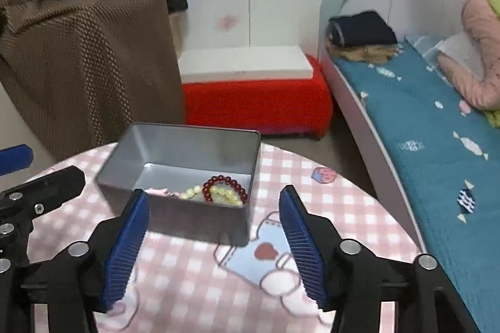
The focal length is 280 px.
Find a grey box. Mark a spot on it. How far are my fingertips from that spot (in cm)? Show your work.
Where the fingertips would meet: at (211, 204), depth ≈ 12.9 cm
Grey box: at (175, 158), depth ≈ 32.9 cm
Forward = object depth - fingertip depth = 32.9 - 12.9 = 20.0 cm
Right of the fingertips ≈ -4.2 cm
Down from the fingertips ≈ 0.0 cm
Straight-line distance = sqrt(forward^2 + right^2 + down^2) = sqrt(20.0^2 + (-4.2)^2 + 0.0^2) = 20.4 cm
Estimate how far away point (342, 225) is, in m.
0.248
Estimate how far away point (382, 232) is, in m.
0.229
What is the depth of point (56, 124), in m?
0.911
